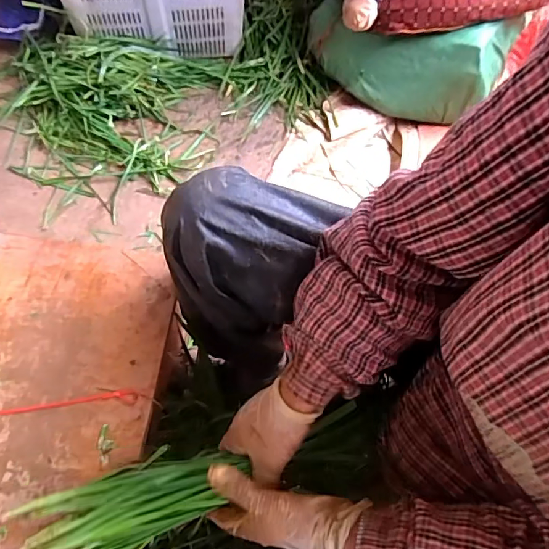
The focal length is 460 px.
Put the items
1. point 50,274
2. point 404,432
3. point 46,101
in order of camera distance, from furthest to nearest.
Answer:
point 46,101, point 50,274, point 404,432

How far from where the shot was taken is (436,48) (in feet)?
3.214

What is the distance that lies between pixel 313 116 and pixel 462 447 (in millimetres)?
862

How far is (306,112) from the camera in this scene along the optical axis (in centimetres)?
109.1

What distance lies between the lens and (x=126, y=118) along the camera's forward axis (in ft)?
3.400

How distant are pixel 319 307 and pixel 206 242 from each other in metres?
0.122

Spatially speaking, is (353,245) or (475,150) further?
(353,245)

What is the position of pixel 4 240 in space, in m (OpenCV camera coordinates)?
(-0.376, -0.045, 0.626)

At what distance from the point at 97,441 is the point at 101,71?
0.804m

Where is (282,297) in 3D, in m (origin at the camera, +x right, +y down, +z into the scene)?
(0.007, 0.026, 0.466)

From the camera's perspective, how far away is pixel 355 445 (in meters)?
0.460

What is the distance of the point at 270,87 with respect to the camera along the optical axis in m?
1.116

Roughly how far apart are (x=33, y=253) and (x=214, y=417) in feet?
1.127

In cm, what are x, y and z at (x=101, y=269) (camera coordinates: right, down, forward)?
(-23.7, -0.4, 61.6)

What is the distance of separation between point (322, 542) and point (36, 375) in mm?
393

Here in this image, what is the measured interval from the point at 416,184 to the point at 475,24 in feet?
2.643

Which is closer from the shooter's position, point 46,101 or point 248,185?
point 248,185

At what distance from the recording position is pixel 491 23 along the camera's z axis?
3.146 feet

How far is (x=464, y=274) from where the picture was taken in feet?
1.102

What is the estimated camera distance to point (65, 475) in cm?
49.1

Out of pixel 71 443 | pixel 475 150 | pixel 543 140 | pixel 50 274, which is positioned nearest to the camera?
pixel 543 140

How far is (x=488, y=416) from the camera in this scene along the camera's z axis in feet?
1.001

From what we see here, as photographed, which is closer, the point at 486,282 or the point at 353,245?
the point at 486,282
